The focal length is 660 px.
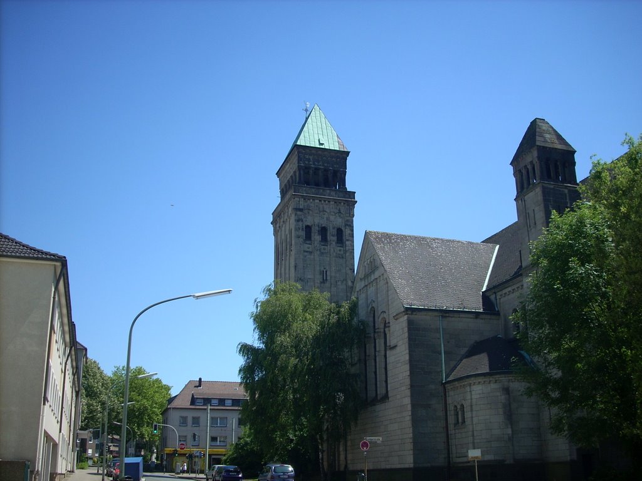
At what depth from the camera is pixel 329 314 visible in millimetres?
43562

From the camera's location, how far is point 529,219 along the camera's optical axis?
3916cm

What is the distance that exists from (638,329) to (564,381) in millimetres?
5625

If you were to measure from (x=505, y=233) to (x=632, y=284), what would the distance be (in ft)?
90.7

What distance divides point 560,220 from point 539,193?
10293 millimetres

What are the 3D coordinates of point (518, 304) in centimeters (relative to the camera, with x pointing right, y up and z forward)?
(1146, -369, 3850)

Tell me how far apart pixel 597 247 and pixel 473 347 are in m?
18.0

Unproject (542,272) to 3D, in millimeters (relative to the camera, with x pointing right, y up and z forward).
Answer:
(9222, -1321, 27719)

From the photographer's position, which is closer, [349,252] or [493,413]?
[493,413]

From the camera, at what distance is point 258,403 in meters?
42.8

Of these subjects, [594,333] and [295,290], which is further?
[295,290]

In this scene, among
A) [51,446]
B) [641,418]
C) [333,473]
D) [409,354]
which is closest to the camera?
[641,418]

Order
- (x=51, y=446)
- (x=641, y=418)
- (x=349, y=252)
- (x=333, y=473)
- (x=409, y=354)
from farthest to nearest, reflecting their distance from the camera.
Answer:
(x=349, y=252), (x=333, y=473), (x=409, y=354), (x=51, y=446), (x=641, y=418)

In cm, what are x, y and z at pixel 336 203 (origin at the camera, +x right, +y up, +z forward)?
(160, 383, 6931)

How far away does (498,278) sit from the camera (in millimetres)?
43031

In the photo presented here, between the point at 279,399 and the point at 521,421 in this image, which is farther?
the point at 279,399

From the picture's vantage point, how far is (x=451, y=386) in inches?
1448

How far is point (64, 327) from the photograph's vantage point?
31281 millimetres

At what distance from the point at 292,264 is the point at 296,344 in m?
24.6

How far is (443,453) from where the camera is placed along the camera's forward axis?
3634 cm

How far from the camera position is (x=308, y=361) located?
41.5 metres

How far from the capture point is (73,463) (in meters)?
60.4

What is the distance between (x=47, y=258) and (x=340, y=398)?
23002 millimetres
